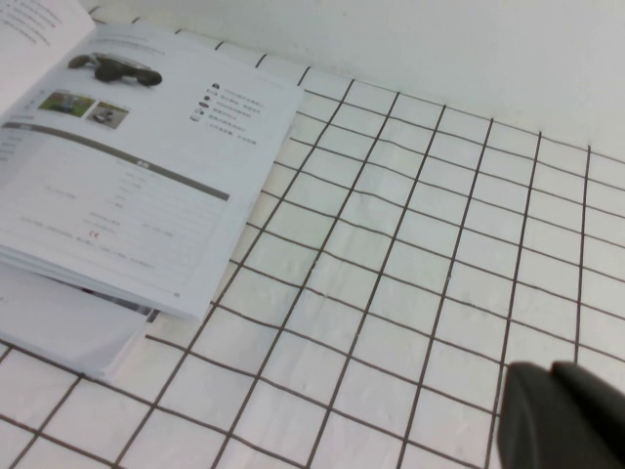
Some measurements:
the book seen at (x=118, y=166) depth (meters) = 0.444
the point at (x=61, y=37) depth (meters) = 0.558
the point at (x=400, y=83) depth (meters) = 0.607
